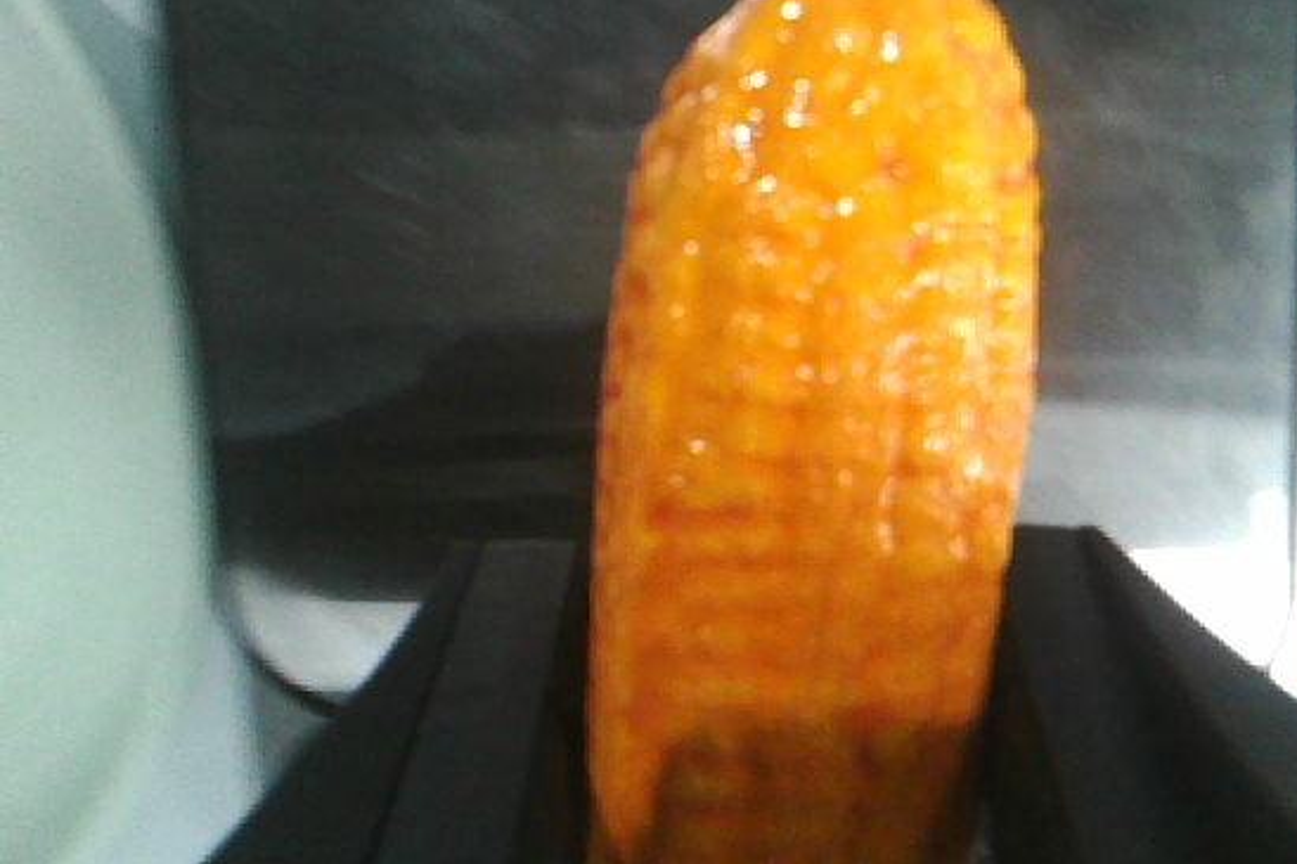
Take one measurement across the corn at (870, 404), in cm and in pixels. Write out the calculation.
Physical span: about 3.5 cm
Endpoints: (605, 391), (1028, 413)
Span in pixels = sqrt((1028 - 605)^2 + (413 - 391)^2) = 424 px
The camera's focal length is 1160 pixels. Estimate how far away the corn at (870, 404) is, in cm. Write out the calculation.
Depth = focal length * physical span / span in pixels = 1160 * 3.5 / 424 = 9.6 cm
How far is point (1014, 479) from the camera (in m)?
0.10
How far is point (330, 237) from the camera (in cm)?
14.4
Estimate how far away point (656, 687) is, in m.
0.09
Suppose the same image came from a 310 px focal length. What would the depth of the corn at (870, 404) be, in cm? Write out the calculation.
Depth = focal length * physical span / span in pixels = 310 * 3.5 / 424 = 2.6 cm
